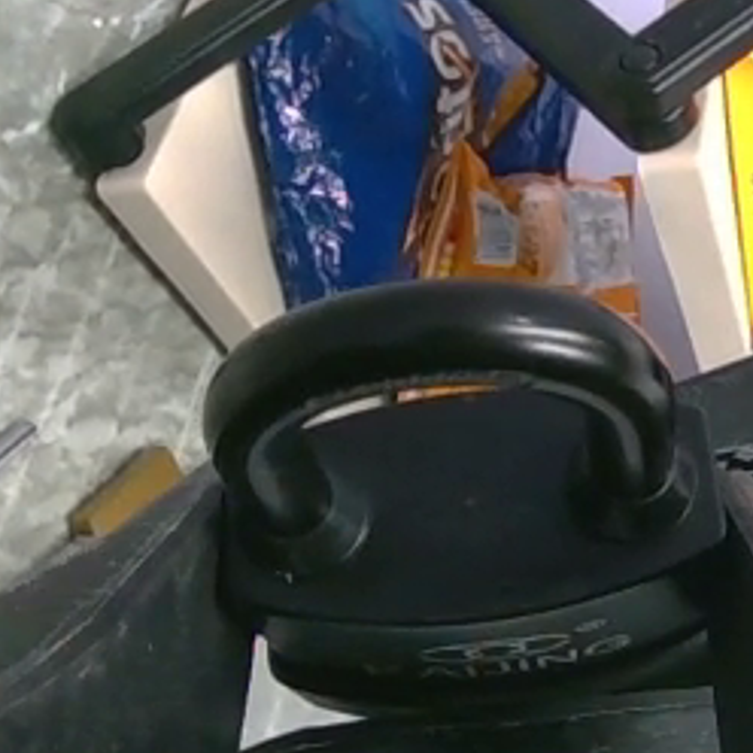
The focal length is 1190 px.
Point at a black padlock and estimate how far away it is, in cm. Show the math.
Pixel: (487, 541)
Edge pixels: (227, 513), (711, 468)
Size in the image = √((711 − 227)² + (513 − 468)²) = 486 px
Physical size ≈ 5.0 cm
Depth = focal length × physical size / size in the image = 1190 × 5.0 / 486 = 12.2 cm
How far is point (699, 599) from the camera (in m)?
0.128
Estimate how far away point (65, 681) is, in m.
0.083
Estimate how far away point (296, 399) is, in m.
0.094
